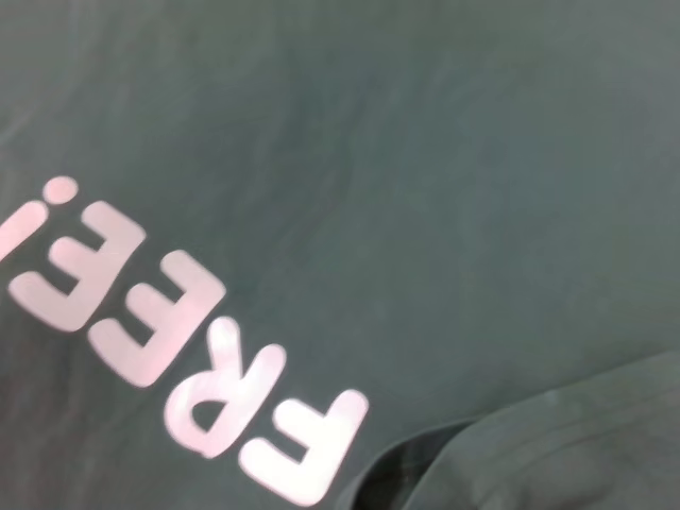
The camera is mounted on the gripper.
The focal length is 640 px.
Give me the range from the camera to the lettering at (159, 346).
10.5 in.

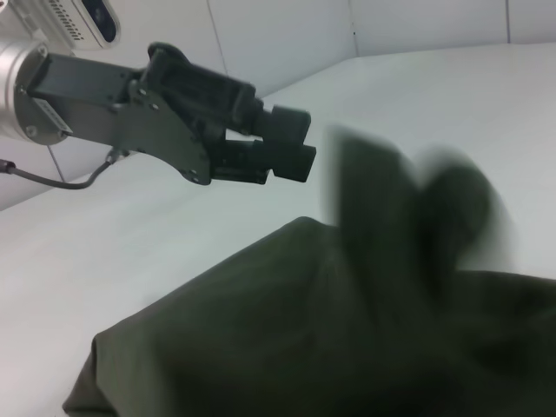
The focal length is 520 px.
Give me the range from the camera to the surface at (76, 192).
32.0 in.

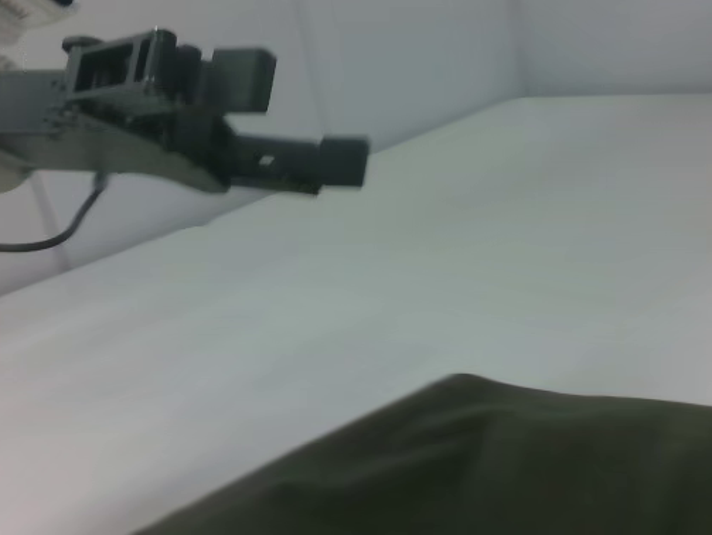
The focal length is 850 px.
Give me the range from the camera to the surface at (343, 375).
22.1 in.

